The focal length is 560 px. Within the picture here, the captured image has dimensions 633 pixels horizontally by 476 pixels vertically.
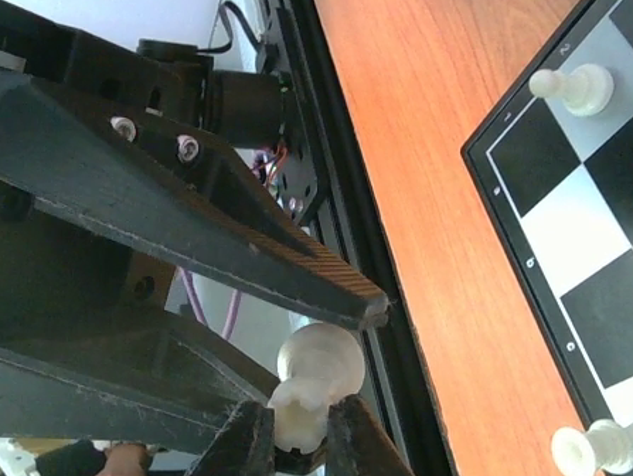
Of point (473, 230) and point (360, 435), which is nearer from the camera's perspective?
point (360, 435)

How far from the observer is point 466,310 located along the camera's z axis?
0.257 m

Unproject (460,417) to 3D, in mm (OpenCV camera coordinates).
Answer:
(67, 83, 260)

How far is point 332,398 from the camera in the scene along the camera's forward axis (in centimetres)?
10.1

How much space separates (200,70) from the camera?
0.402 m

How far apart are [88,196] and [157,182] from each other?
1.3 cm

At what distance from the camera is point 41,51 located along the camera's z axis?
0.123m

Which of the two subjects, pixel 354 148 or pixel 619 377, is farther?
pixel 354 148

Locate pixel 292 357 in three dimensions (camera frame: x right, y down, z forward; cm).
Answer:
(-0.5, 2.3, 10.9)

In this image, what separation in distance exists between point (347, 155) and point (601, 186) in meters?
0.219

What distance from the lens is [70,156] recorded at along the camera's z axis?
0.320 ft

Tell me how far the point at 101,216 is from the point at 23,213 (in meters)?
0.029

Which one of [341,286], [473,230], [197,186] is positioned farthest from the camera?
[473,230]

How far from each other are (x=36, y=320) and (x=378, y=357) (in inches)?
9.15

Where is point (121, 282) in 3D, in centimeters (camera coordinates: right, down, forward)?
(-5.3, 1.2, 14.7)

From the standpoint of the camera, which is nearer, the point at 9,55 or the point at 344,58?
the point at 9,55

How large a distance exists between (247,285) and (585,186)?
129 mm

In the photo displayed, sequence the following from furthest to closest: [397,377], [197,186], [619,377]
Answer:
[397,377] → [619,377] → [197,186]

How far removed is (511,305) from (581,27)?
4.27 inches

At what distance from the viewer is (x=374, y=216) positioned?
346 millimetres

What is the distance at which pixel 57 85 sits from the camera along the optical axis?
10.5 centimetres

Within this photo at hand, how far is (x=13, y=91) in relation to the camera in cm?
9.8

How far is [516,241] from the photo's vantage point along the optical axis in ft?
0.674
